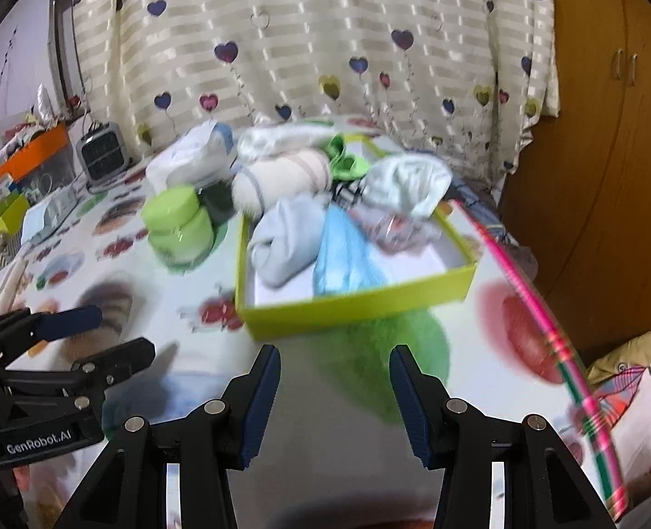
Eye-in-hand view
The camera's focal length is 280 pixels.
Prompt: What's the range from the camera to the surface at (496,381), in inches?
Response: 5.2

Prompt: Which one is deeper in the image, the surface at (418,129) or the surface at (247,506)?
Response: surface at (418,129)

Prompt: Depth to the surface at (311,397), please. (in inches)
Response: 5.6

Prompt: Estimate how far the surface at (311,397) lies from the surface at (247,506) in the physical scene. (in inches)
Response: 2.9

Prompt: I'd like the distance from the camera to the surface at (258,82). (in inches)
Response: 23.4

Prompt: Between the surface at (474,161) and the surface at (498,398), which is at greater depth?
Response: surface at (474,161)

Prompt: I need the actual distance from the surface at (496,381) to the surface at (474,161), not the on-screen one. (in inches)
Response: 34.8

